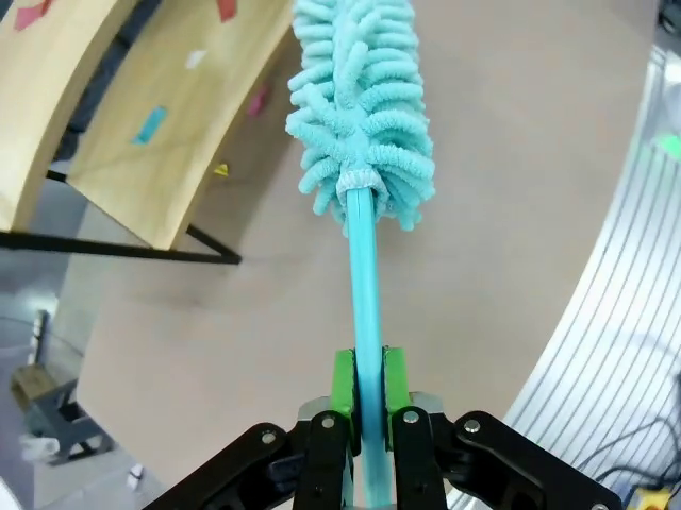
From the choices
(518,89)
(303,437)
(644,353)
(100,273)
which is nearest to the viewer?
(303,437)

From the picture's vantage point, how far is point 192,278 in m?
0.512

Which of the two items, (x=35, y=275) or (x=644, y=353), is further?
(x=35, y=275)

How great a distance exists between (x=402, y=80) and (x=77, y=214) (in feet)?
6.837

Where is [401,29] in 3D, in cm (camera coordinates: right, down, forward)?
(2.4, -9.8, 14.2)

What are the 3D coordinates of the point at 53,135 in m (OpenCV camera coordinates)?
(-0.166, -0.073, 0.168)

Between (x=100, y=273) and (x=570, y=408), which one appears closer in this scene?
(x=570, y=408)

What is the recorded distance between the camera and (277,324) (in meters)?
0.485

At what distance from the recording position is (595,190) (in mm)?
410

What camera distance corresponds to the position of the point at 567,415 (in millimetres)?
526

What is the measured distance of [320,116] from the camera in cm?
13.2

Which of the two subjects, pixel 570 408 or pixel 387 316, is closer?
pixel 387 316

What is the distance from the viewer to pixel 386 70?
13.4 centimetres

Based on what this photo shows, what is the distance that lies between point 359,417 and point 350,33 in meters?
0.143

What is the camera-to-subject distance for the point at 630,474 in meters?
0.480

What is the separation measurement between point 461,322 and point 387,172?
34.2 centimetres

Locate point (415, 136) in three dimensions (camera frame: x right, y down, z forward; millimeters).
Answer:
(27, -47, 137)

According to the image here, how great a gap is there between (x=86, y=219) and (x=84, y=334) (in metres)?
0.584

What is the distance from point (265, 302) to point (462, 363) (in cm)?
25.8

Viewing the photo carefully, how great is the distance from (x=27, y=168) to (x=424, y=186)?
213 mm

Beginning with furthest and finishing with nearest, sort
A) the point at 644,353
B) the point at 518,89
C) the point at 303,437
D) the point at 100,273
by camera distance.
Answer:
the point at 100,273
the point at 644,353
the point at 518,89
the point at 303,437

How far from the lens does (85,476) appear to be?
134.1cm

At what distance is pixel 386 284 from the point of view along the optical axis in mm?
460
